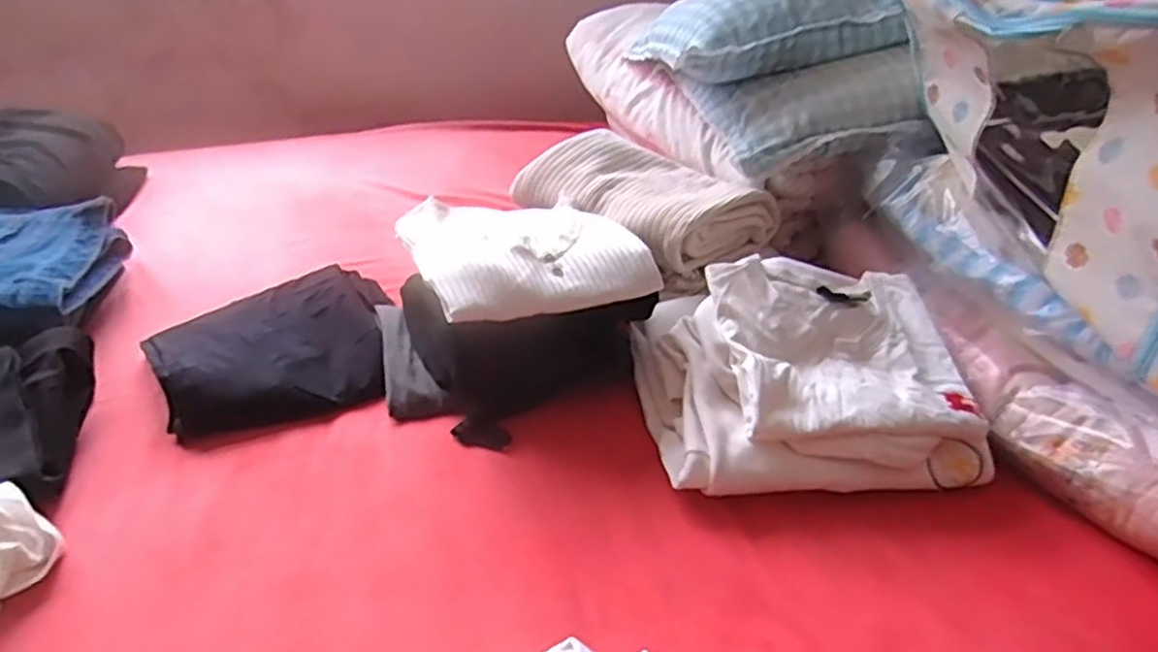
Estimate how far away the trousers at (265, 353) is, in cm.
81.6
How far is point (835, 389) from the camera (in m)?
0.698
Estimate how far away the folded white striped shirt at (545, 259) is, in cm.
76.1
